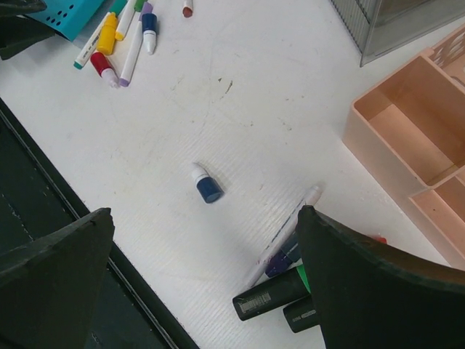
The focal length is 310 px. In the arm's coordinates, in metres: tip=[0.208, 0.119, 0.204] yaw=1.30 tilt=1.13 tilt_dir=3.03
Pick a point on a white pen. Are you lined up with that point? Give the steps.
White pen: pixel (286, 230)
Going straight down, the gripper lands at: (264, 232)
Gap right in the image ≈ 0.023 m
Gap up in the image ≈ 0.001 m
Image right, in the arm's axes = (cos(yaw), sin(yaw)) = (cos(1.30), sin(1.30)) = (0.267, 0.964)
Image up, in the arm's axes = (-sin(yaw), cos(yaw)) = (-0.964, 0.267)
Move = gap right × image right + gap up × image up = 0.023 × (0.267, 0.964) + 0.001 × (-0.964, 0.267) = (0.005, 0.022) m
Goal = tip + move = (0.208, 0.119) + (0.005, 0.022) = (0.213, 0.141) m
Length of the move = √(0.005² + 0.022²) = 0.023 m
Lined up (within 0.02 m)? 0.023 ≥ 0.02, so no
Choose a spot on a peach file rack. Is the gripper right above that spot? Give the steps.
Peach file rack: pixel (429, 134)
Going straight down, the gripper lands at: (264, 232)
Gap right in the image ≈ 0.158 m
Gap up in the image ≈ 0.088 m
Image right, in the arm's axes = (cos(yaw), sin(yaw)) = (cos(1.30), sin(1.30)) = (0.267, 0.964)
Image up, in the arm's axes = (-sin(yaw), cos(yaw)) = (-0.964, 0.267)
Move = gap right × image right + gap up × image up = 0.158 × (0.267, 0.964) + 0.088 × (-0.964, 0.267) = (-0.043, 0.176) m
Goal = tip + move = (0.208, 0.119) + (-0.043, 0.176) = (0.165, 0.295) m
Length of the move = √((-0.043)² + 0.176²) = 0.181 m
Lined up (within 0.02 m)? 0.181 ≥ 0.02, so no
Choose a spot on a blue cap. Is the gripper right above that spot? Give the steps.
Blue cap: pixel (149, 18)
Going straight down, the gripper lands at: (264, 232)
Gap right in the image ≈ -0.135 m
Gap up in the image ≈ 0.278 m
Image right, in the arm's axes = (cos(yaw), sin(yaw)) = (cos(1.30), sin(1.30)) = (0.267, 0.964)
Image up, in the arm's axes = (-sin(yaw), cos(yaw)) = (-0.964, 0.267)
Move = gap right × image right + gap up × image up = -0.135 × (0.267, 0.964) + 0.278 × (-0.964, 0.267) = (-0.304, -0.056) m
Goal = tip + move = (0.208, 0.119) + (-0.304, -0.056) = (-0.096, 0.063) m
Length of the move = √((-0.304)² + (-0.056)²) = 0.309 m
Lined up (within 0.02 m)? 0.309 ≥ 0.02, so no
